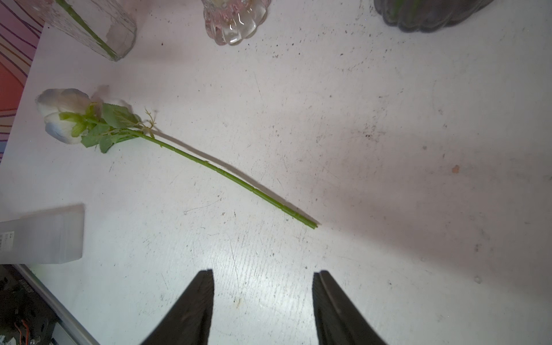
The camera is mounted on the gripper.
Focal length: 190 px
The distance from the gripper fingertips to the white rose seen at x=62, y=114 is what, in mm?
about 378 mm

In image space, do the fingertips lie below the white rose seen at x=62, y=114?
yes

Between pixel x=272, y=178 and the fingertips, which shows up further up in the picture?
pixel x=272, y=178

